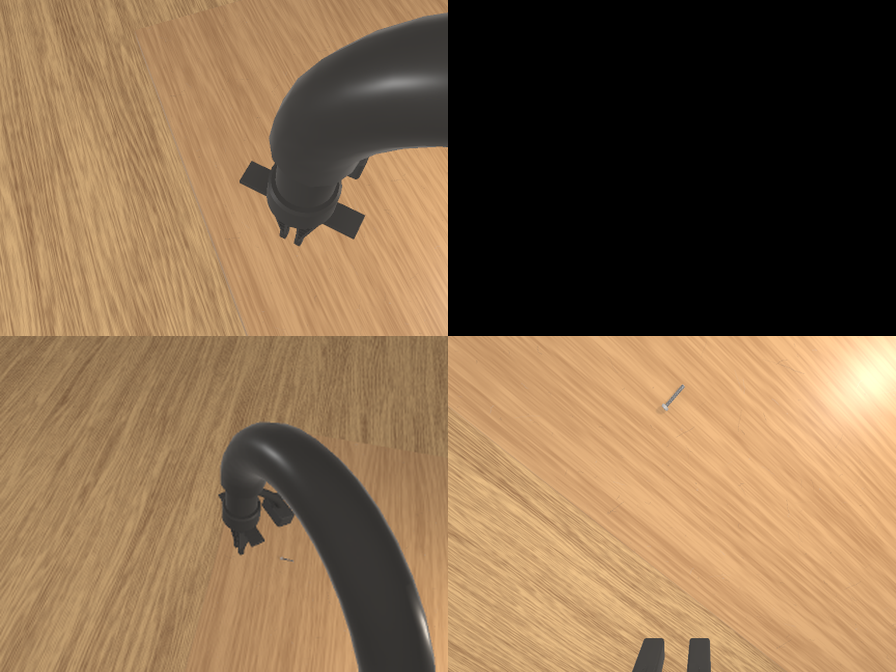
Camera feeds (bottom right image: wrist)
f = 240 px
Prompt: how far forward along the tool axis is the bolt relative to the finger tips
Reply in plain English.
Response: The bolt: 8.0 inches.

Prompt: With respect to the gripper, is the bolt located on the left or on the right? Reply in plain English.
Response: I'm going with left.

Prompt: In the hand cam, gripper up or down to aim squarely at the bolt? Reply in plain English.
Response: Needs to go up.

